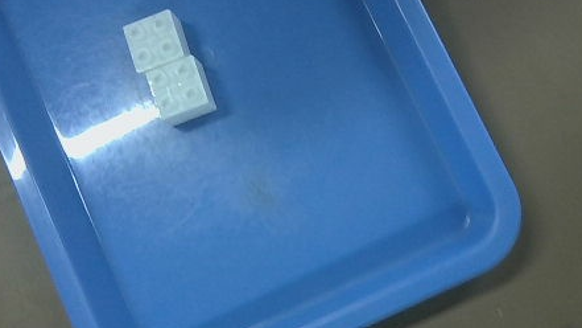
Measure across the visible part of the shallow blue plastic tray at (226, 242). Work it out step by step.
True size ≈ 26.4 cm
Edges: (19, 191), (421, 5)
Size in the image = √((421 - 19)² + (191 - 5)²) = 443 px
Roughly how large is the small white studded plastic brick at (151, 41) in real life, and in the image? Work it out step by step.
True size ≈ 3.5 cm
Edges: (130, 50), (182, 30)
Size in the image = √((182 - 130)² + (50 - 30)²) = 56 px
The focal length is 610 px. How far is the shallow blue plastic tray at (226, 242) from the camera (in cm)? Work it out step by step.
Depth = focal length · true size / size in the image = 610 · 26.4 / 443 = 36.4 cm
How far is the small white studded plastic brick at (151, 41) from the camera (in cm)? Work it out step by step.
Depth = focal length · true size / size in the image = 610 · 3.5 / 56 = 38.1 cm
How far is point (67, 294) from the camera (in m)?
0.36
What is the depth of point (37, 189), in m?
0.37
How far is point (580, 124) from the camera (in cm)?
37.0
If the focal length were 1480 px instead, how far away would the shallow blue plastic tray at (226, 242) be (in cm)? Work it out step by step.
Depth = focal length · true size / size in the image = 1480 · 26.4 / 443 = 88.2 cm
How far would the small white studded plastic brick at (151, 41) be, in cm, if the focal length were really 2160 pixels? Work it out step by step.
Depth = focal length · true size / size in the image = 2160 · 3.5 / 56 = 135.0 cm
